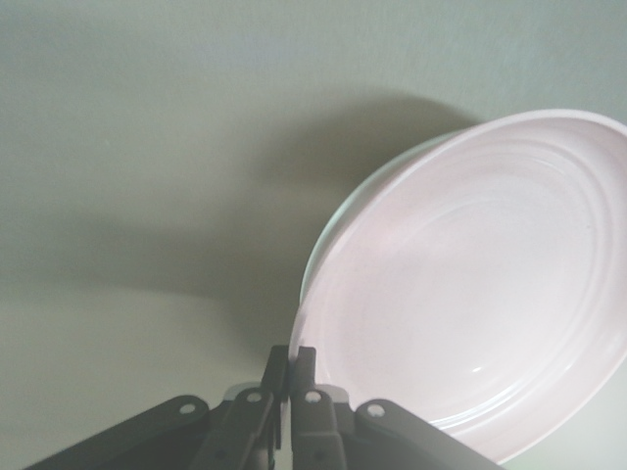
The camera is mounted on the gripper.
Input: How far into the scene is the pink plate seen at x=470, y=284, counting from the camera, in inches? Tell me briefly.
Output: It's about 6.9 inches away.
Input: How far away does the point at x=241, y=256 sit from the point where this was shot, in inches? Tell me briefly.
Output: Roughly 8.4 inches from the viewpoint.
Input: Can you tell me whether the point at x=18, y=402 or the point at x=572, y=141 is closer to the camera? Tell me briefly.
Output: The point at x=572, y=141 is nearer.
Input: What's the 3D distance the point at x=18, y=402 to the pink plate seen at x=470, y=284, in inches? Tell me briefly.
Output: Around 10.9 inches, point to point.
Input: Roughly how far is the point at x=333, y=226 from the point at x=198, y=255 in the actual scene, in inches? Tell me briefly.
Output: Around 3.4 inches.
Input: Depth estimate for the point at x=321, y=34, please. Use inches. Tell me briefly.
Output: It's about 6.7 inches away.
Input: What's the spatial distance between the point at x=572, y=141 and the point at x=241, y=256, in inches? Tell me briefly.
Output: Estimated: 6.4 inches.
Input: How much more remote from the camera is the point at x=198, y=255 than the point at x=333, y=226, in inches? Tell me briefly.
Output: Looks like 1.7 inches.
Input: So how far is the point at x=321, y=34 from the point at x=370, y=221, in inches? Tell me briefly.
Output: ~3.6 inches
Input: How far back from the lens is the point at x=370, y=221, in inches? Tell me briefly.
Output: About 5.7 inches.
